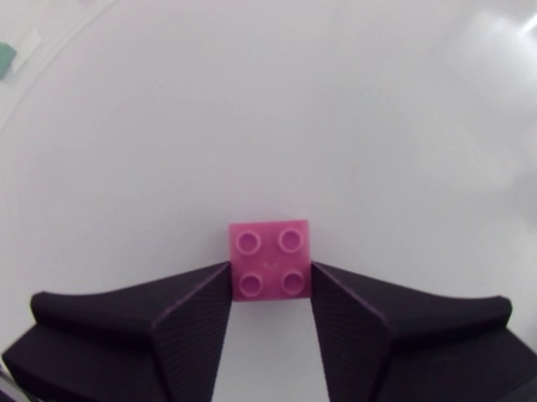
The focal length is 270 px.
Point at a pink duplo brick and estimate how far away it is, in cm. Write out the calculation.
Position in the image: (270, 258)
Edge pixels: (231, 263), (309, 258)
Size in the image = sqrt((309 - 231)**2 + (263 - 258)**2) = 78 px
Physical size ~ 3.0 cm
Depth = focal length * physical size / size in the image = 270 * 3.0 / 78 = 10.4 cm
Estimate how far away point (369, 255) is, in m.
0.121
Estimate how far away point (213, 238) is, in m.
0.123
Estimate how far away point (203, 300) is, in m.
0.067
